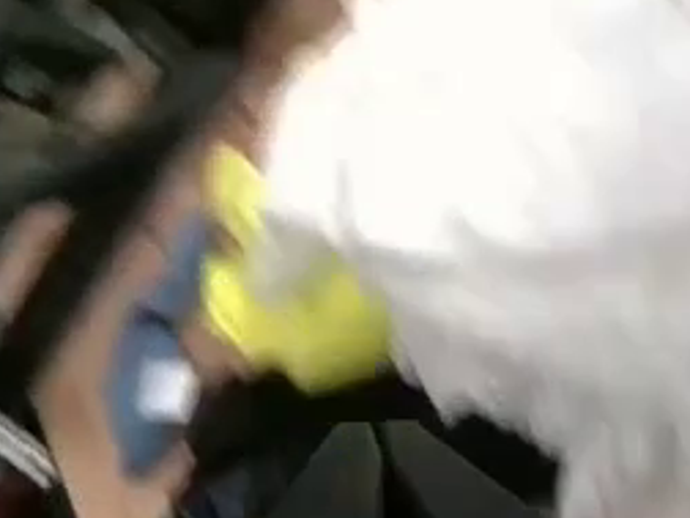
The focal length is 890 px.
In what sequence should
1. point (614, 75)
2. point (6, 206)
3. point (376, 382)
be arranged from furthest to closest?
1. point (6, 206)
2. point (376, 382)
3. point (614, 75)

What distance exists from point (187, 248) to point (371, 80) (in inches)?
11.39

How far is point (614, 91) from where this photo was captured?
307 mm

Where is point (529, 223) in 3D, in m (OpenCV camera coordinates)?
(0.064, -0.012, 0.316)

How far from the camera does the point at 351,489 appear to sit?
0.273ft

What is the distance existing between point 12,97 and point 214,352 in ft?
0.684

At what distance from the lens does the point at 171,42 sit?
28.01 inches

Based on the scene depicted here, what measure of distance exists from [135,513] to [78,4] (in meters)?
0.337

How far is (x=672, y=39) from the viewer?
306 millimetres

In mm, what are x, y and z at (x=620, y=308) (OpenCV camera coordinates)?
(91, 17, 299)

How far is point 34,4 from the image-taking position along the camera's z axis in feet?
1.652

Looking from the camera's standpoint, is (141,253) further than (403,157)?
Yes

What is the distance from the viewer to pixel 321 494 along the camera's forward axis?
0.082m

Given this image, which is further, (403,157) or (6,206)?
(6,206)

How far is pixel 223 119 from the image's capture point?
2.254 feet

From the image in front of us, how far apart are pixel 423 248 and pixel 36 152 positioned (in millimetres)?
431

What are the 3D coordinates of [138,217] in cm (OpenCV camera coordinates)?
(-17.1, -3.3, 72.8)

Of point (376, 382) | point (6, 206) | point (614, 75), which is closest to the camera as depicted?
point (614, 75)

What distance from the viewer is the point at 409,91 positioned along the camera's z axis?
375mm

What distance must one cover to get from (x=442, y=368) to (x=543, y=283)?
0.265ft

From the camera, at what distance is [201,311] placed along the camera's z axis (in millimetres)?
626

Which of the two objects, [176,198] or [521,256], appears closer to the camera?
[521,256]

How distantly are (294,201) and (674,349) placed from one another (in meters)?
0.185
